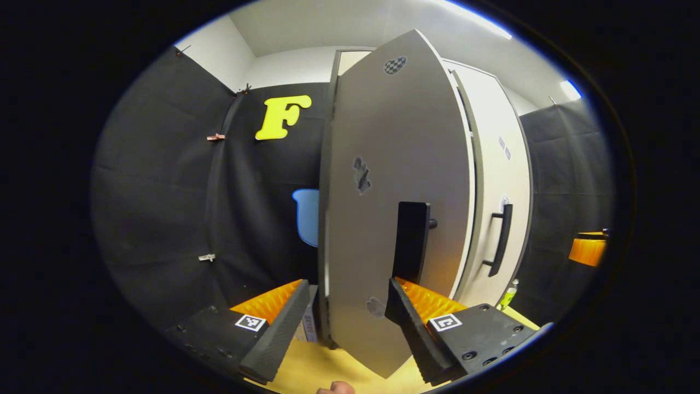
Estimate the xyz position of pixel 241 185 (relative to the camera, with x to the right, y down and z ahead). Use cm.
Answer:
(-59.2, -8.2, 82.6)

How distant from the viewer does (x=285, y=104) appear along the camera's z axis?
0.860m

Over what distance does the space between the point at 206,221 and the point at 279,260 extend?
481mm

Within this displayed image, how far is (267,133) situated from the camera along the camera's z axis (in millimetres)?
851

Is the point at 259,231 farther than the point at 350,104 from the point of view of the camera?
Yes

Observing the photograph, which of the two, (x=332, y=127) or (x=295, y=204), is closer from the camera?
(x=332, y=127)

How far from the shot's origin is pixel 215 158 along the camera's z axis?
0.756 meters

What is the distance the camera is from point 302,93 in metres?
0.867

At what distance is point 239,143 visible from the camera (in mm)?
822

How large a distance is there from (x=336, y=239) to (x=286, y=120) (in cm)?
86.1

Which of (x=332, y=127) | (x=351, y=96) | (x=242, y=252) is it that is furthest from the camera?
(x=242, y=252)

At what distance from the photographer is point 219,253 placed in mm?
741

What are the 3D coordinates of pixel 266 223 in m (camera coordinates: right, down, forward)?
(-0.444, 0.153, 0.855)

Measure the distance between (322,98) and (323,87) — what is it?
106mm

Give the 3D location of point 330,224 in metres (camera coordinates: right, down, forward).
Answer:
(-0.041, 0.063, 0.366)

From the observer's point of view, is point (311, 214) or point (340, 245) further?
point (311, 214)

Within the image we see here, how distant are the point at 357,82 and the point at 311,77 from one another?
2.933ft

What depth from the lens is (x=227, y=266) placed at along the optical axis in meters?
0.751

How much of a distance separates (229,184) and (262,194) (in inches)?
8.60

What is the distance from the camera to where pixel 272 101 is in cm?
85.0

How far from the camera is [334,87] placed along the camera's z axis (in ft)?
1.170

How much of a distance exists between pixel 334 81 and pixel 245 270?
1096 millimetres

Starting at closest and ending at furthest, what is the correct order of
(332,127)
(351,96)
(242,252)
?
(351,96)
(332,127)
(242,252)
